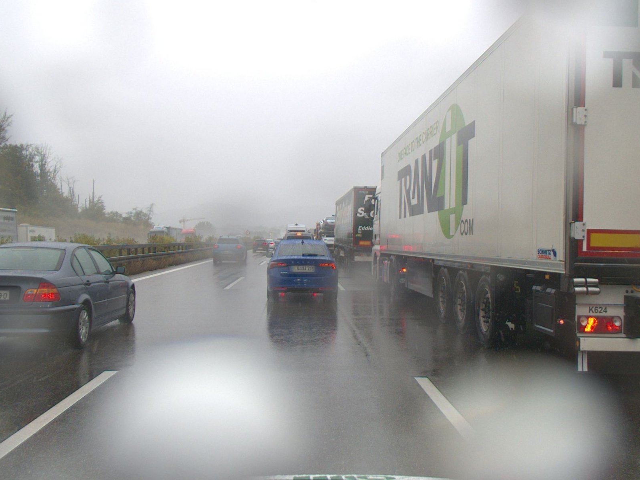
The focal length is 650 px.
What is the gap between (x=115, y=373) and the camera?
23.7 ft

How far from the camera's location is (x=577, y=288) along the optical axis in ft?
20.2

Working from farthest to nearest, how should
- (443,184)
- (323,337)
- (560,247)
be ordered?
(323,337) → (443,184) → (560,247)

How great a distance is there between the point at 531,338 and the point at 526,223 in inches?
40.9

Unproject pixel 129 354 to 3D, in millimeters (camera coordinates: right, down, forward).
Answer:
(-2469, 1418, 8348)

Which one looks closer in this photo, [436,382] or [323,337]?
[436,382]

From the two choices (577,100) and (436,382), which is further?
(436,382)

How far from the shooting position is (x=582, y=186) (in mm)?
5873

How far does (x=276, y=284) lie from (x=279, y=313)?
2.16 ft

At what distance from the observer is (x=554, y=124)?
20.6ft

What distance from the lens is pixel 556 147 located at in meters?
6.23

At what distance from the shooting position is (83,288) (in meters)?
8.39

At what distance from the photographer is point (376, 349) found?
1213 inches

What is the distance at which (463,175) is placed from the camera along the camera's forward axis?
33.7ft

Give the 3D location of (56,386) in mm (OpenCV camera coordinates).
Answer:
(-3100, 1634, 7550)

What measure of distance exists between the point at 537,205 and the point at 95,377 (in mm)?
5438

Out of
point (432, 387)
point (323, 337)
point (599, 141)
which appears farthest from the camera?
point (323, 337)

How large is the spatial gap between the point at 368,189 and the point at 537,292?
2511cm

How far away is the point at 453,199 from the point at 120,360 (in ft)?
19.5

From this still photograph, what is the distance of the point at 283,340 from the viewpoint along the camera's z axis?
48.8ft

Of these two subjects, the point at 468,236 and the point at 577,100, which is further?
the point at 468,236

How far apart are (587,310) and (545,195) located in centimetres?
112

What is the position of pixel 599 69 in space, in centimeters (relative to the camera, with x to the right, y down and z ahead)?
(261, -152, 607)
